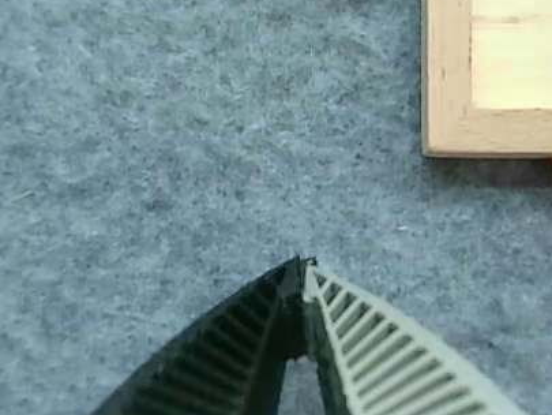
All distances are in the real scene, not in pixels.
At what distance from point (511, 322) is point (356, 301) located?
1.66 inches

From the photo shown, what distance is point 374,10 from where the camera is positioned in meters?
0.136

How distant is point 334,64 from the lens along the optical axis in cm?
13.6

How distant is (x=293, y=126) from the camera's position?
137 mm

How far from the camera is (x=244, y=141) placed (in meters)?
0.138

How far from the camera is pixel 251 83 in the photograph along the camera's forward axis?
0.138 m

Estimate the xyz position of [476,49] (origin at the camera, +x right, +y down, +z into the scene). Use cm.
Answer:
(4.4, -3.5, 13.2)

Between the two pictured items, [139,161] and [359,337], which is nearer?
[359,337]

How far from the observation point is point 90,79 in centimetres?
14.1

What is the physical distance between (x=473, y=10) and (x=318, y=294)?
72mm

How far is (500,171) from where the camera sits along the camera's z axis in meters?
0.132

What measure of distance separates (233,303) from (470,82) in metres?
0.067

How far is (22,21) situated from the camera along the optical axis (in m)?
0.143

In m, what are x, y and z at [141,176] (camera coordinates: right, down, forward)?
(-0.030, -0.007, 0.139)

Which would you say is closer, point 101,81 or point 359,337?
point 359,337

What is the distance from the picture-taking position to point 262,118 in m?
0.137

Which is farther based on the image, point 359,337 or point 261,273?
point 261,273

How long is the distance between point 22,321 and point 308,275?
0.064 meters

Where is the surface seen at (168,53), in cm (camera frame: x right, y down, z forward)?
(-2.4, -3.4, 14.0)

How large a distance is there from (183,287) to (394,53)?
0.070m

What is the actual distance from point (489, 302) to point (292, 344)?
0.149 ft
